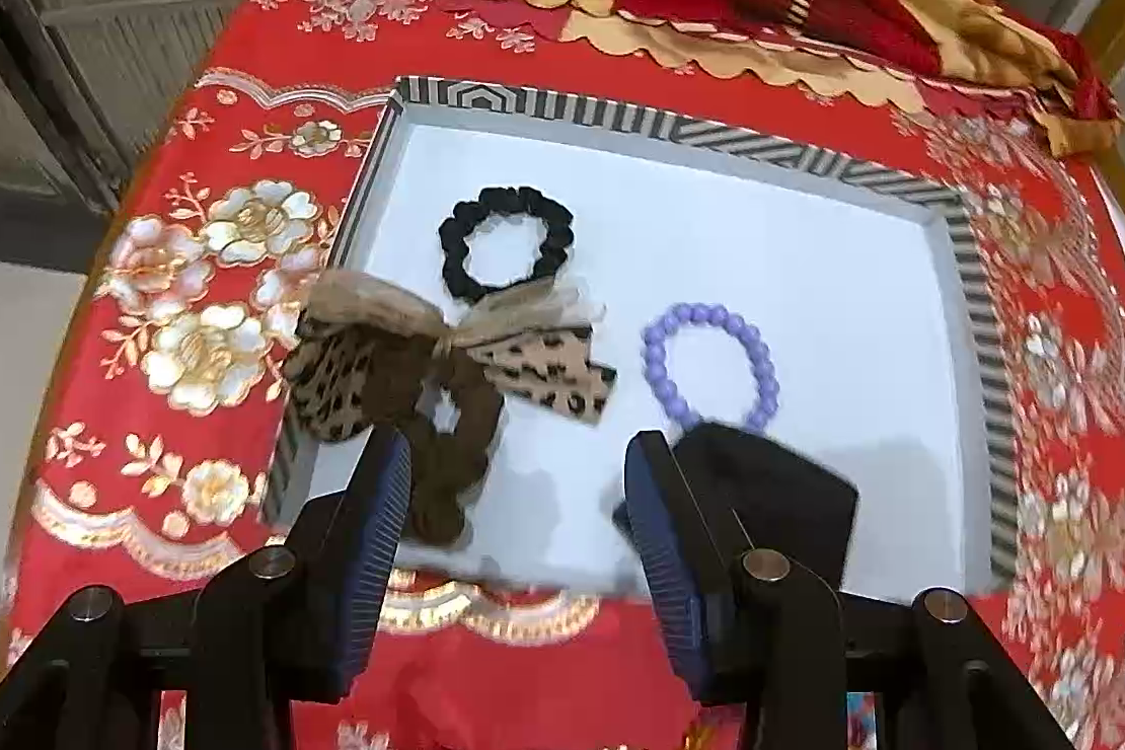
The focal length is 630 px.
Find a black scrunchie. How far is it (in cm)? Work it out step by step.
Position in the image: (508, 202)
Opposite edges: (445, 256), (571, 215)
Size in pixels = √((571 - 445)² + (256 - 215)²) = 133 px
Real size ≈ 6.3 cm
Depth = focal length × real size / size in pixels = 630 × 6.3 / 133 = 29.8 cm
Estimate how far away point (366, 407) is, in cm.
24.3
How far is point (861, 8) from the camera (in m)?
0.404
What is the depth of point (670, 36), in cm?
38.7
